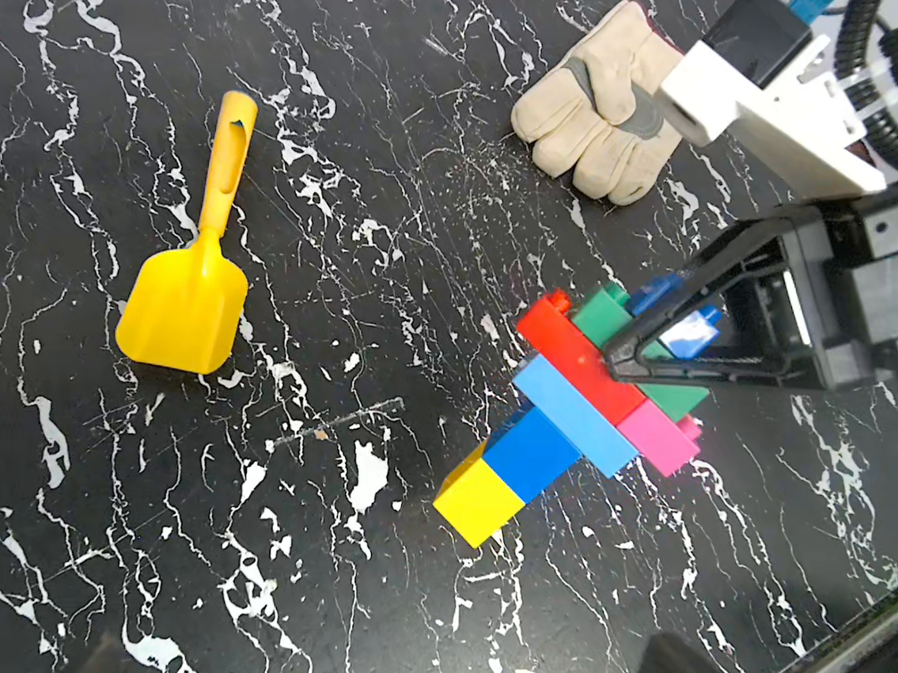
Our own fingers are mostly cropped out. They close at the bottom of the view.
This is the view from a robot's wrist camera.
Prompt: my fingertips and the spoon, less than 200 mm apart? (yes/no)
Response: No.

